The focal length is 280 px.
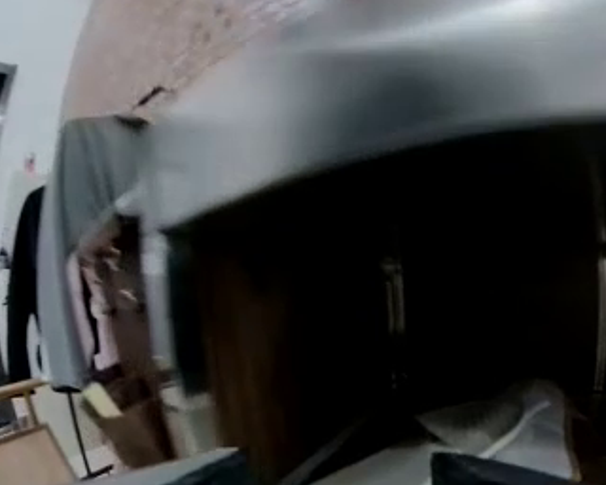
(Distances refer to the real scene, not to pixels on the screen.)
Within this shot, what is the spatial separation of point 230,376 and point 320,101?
0.18m

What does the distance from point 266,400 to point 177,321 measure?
0.359ft

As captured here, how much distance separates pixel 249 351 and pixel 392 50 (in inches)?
8.26

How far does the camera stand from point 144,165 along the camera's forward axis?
0.626ft

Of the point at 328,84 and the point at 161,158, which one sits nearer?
the point at 328,84

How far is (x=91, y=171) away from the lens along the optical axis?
544mm

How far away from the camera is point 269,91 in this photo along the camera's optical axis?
121mm

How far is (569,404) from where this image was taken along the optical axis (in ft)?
0.71

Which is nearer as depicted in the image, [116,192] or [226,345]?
[226,345]

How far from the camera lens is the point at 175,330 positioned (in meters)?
0.17

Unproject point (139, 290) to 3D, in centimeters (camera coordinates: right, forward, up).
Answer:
(-15.0, 24.7, -3.8)

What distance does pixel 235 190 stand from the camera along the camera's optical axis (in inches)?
5.16

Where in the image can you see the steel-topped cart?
(527, 21)

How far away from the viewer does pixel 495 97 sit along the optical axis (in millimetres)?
70

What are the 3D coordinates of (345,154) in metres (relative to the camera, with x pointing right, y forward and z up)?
(0.014, 0.099, 0.030)

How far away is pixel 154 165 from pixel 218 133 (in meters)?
0.07

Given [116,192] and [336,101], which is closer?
[336,101]

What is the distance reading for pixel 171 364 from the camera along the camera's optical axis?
16.2cm
